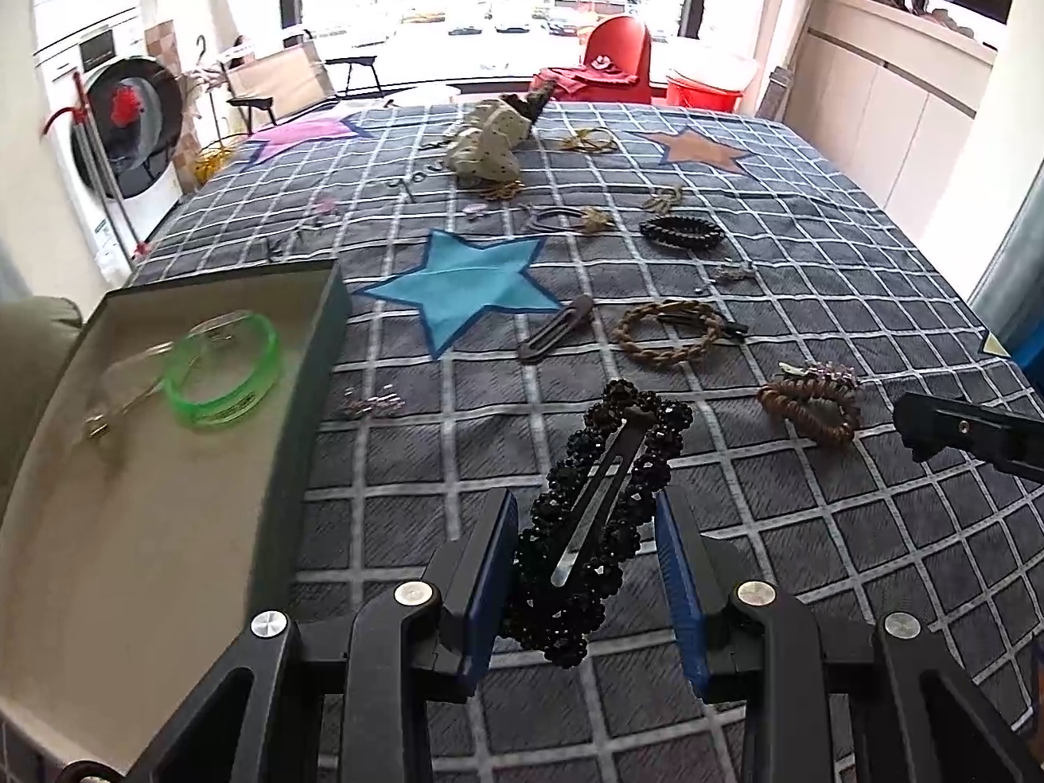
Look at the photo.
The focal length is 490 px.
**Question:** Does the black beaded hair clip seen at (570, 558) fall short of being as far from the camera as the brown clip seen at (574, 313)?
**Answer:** yes

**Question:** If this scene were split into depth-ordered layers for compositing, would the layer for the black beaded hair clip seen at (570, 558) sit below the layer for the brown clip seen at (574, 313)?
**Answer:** no

